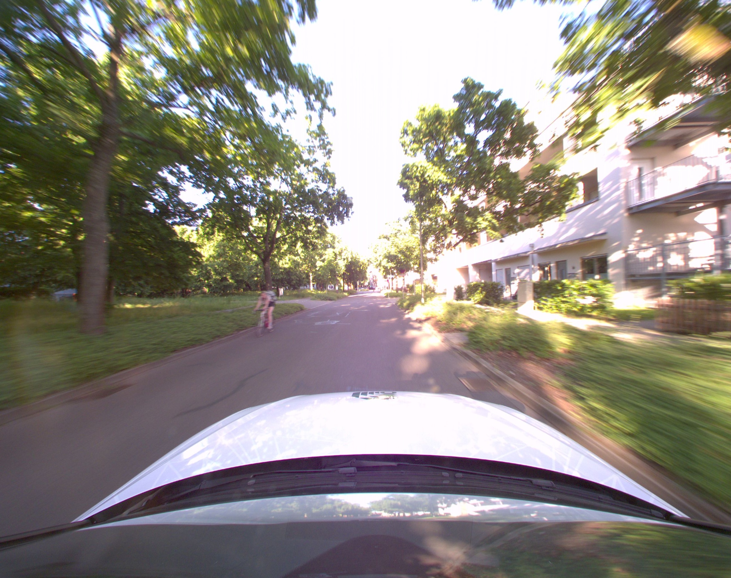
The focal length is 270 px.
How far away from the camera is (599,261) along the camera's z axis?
45.1 feet

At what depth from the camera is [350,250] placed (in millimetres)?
51393

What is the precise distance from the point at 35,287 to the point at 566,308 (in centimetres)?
4129

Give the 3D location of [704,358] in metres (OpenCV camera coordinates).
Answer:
(3.55, 0.74, 2.91)

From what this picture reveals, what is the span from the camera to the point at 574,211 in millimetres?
15135

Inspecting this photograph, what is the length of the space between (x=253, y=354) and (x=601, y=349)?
706 cm

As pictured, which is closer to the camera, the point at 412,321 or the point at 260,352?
the point at 260,352

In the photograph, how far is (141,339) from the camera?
6734mm

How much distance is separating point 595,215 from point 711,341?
13028mm

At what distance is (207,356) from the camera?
6979mm

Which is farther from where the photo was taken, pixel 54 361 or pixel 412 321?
pixel 412 321

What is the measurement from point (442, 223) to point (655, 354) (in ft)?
34.5

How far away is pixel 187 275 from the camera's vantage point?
56.1ft

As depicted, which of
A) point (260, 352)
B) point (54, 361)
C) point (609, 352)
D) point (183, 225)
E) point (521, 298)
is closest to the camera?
point (609, 352)

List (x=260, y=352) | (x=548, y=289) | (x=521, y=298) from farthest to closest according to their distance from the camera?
1. (x=521, y=298)
2. (x=548, y=289)
3. (x=260, y=352)

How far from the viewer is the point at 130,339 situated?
6509mm

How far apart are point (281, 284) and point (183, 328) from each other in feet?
90.4

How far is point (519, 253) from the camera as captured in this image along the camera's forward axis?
64.1 feet

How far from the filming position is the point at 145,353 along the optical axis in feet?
20.3

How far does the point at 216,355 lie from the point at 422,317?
8.37m

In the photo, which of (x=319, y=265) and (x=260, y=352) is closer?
(x=260, y=352)

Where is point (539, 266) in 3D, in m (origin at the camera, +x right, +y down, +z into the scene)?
(11.39, -1.39, 18.50)

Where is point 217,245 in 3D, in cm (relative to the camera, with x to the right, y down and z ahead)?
(-1983, -535, 3551)
